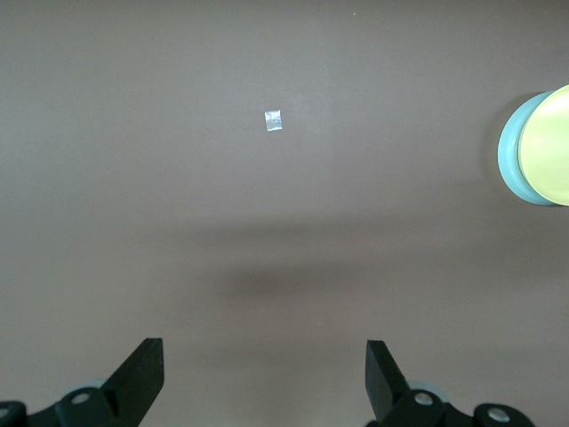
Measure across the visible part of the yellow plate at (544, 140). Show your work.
True size ~ 13.7 cm
Edges: (543, 100), (543, 196)
Apparent size = 196 - 100 = 96 px
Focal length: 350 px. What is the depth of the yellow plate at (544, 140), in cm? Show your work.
Depth = focal length * true size / apparent size = 350 * 13.7 / 96 = 49.9 cm
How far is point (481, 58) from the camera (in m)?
0.528
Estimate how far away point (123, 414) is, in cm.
11.7
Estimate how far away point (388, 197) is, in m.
0.565
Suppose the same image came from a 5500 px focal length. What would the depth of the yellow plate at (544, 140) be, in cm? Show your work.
Depth = focal length * true size / apparent size = 5500 * 13.7 / 96 = 784.9 cm
